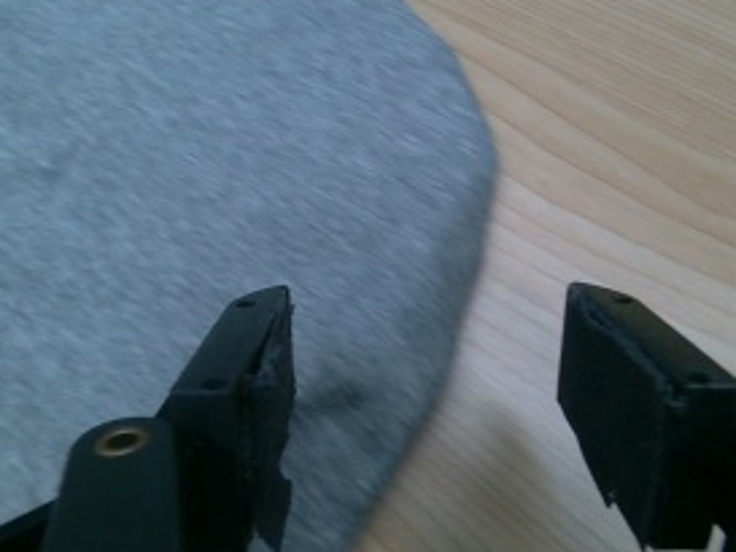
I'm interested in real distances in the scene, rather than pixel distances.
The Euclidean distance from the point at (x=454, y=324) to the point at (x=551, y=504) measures 4 cm.
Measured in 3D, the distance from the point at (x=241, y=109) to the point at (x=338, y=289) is 7 cm.
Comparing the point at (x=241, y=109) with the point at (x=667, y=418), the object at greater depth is the point at (x=241, y=109).
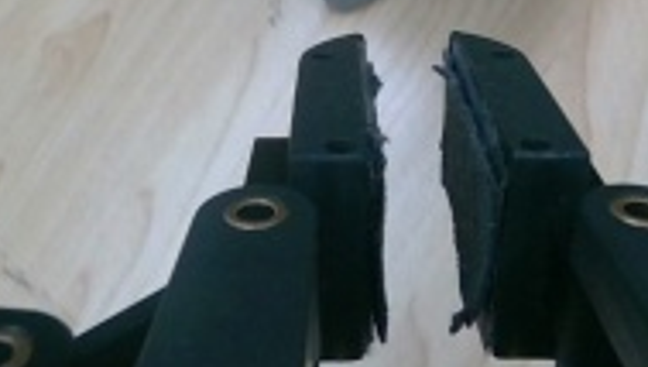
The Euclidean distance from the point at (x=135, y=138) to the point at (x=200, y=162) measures 3 cm.
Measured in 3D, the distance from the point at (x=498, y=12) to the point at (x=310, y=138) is 17 cm.
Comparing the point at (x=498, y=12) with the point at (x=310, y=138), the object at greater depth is the point at (x=498, y=12).
